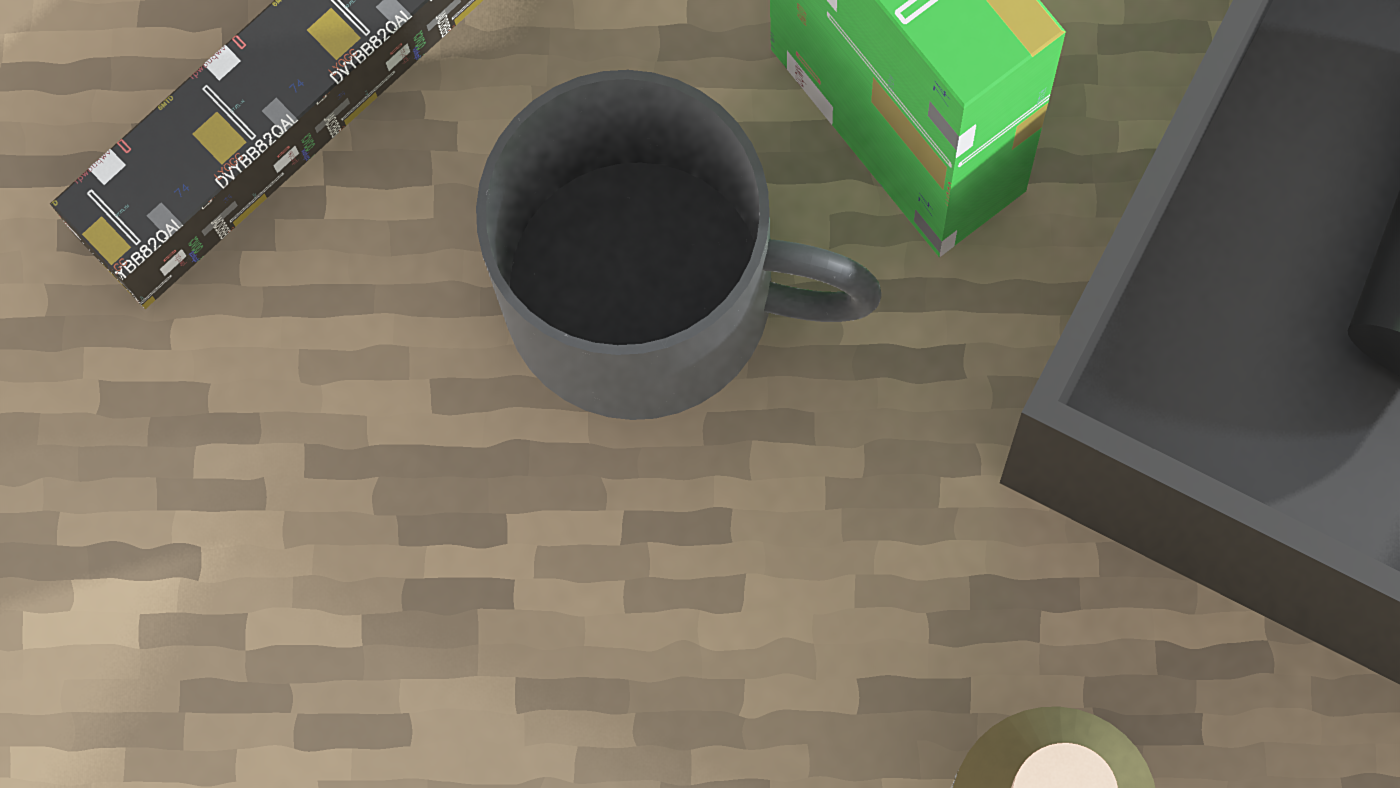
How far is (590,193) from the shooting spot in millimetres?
1233

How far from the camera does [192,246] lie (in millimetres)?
1218

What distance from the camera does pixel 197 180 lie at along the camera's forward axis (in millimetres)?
1195

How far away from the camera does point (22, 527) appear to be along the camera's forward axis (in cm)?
121.9

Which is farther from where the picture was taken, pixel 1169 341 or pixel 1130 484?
pixel 1169 341

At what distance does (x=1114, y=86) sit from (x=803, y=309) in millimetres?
137

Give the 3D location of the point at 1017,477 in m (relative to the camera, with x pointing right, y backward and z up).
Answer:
(0.102, -1.191, -0.027)

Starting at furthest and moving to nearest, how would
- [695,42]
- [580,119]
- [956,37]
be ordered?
[695,42] → [580,119] → [956,37]

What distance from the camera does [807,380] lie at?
4.011ft

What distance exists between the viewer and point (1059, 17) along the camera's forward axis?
4.086ft

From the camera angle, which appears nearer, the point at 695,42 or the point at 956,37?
the point at 956,37

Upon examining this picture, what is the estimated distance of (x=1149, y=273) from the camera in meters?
1.224

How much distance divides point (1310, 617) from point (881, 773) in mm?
147

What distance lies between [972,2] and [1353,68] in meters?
0.228

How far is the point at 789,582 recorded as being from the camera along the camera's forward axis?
120.9 centimetres

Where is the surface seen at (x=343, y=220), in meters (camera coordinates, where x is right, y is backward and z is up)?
(-0.119, -1.237, 0.058)

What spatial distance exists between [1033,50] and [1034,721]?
198mm

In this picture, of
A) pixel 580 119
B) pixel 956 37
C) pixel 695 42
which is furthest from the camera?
pixel 695 42

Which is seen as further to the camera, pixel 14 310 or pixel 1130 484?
pixel 14 310

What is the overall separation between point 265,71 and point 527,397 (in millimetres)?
137

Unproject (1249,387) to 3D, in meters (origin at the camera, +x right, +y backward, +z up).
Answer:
(0.181, -1.216, 0.002)

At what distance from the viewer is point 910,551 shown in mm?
1210

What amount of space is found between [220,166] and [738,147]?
6.92 inches
